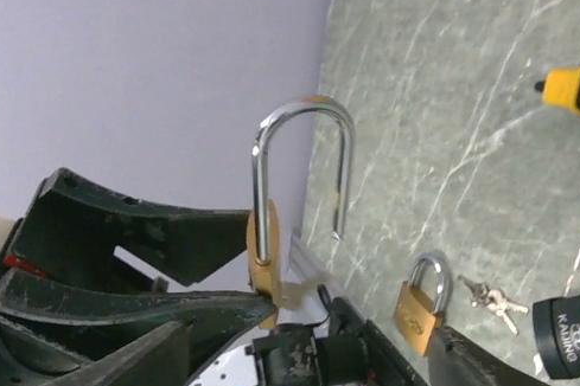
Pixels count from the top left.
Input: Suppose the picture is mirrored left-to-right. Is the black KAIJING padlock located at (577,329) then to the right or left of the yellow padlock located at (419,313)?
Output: Left.
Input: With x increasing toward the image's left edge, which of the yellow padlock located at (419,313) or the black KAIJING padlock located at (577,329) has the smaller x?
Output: The black KAIJING padlock.
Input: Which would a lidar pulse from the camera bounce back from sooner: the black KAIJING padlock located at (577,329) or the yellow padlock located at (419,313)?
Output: The black KAIJING padlock.
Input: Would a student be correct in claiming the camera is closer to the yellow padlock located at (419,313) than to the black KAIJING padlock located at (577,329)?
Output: No.
